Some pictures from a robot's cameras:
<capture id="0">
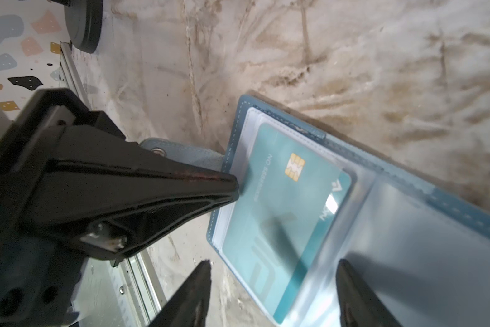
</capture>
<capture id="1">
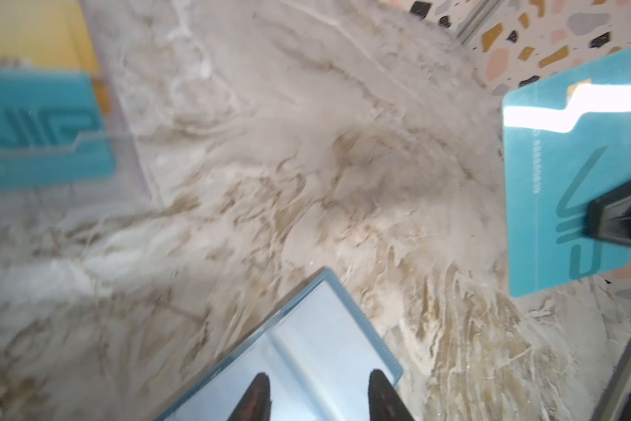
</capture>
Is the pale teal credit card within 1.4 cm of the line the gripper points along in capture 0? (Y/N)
N
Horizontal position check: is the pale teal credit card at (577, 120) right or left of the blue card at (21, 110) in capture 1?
right
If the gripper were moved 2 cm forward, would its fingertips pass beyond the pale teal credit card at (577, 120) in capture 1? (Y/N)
N
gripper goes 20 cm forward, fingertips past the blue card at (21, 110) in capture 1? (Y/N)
Y
